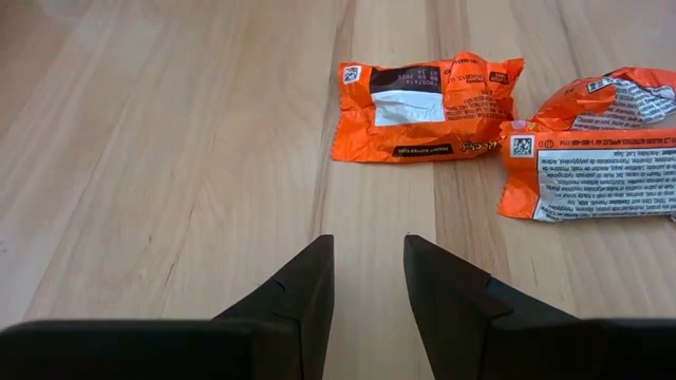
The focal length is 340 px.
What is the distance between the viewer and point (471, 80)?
0.134 meters

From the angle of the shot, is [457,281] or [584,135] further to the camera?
[584,135]

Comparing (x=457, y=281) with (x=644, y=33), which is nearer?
(x=457, y=281)

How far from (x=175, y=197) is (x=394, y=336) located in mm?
98

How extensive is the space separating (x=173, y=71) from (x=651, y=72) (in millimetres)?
212

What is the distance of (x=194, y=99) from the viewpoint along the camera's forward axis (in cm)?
15.9

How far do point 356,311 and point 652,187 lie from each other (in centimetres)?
11.4

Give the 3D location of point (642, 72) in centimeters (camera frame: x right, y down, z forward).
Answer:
(12.4, -5.0, 13.9)

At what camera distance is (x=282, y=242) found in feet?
0.418

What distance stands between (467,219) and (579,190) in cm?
3.9

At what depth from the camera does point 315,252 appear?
90mm

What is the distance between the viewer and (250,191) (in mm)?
137

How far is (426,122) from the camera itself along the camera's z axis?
0.446 feet

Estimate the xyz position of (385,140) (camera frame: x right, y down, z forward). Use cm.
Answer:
(1.8, -2.2, 14.1)

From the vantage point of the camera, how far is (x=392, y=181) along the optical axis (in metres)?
0.139

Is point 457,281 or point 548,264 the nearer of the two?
point 457,281

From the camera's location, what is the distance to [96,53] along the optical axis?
173 mm

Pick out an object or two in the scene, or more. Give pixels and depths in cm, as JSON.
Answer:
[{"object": "nearer-centre orange packet", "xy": [427, 108], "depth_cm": 13.6}]
